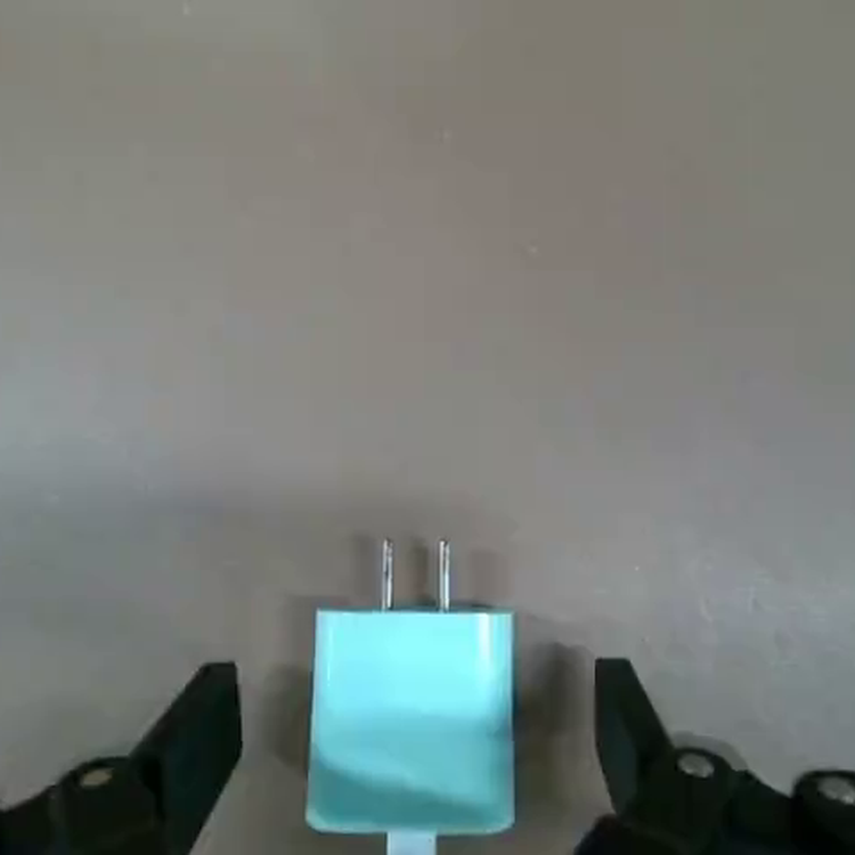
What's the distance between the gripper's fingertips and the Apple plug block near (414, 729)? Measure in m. 0.017 meters.
